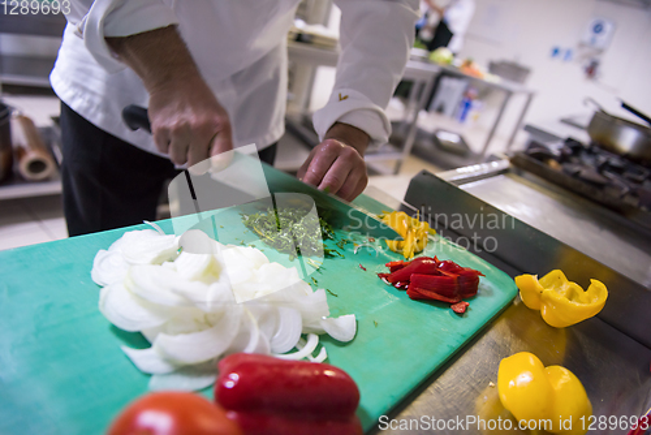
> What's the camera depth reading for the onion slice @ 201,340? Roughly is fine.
approximately 305 millimetres
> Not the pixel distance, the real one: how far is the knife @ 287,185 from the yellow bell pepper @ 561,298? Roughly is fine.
approximately 286 millimetres
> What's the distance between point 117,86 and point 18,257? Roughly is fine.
approximately 236 millimetres
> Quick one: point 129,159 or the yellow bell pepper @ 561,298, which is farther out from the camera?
point 129,159
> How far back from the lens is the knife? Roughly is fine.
approximately 486 millimetres
